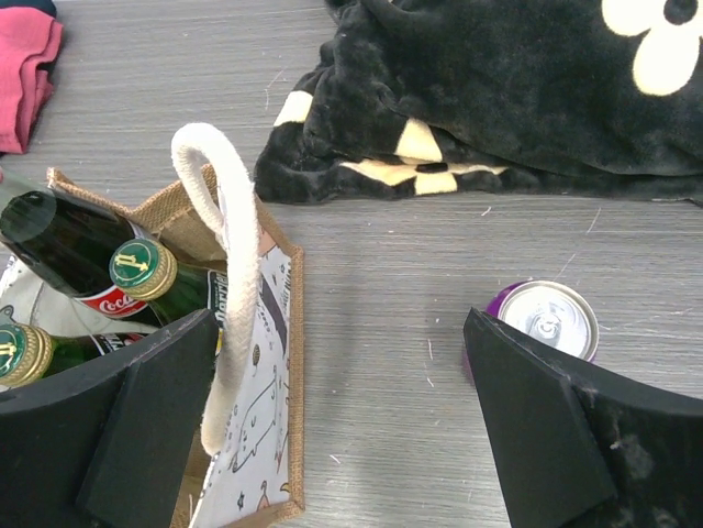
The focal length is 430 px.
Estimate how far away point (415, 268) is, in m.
0.380
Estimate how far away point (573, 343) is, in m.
0.235
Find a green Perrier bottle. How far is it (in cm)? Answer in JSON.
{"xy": [177, 288], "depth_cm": 21.9}
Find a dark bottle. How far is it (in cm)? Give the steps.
Position in the image: (67, 237)
Edges: (58, 290), (100, 206)
Apparent size = sqrt((100 - 58)**2 + (290 - 206)**2) = 94 px
True size ~ 5.1 cm
Depth = focal length * true size / apparent size = 430 * 5.1 / 94 = 23.3 cm
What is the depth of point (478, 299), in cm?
36.4
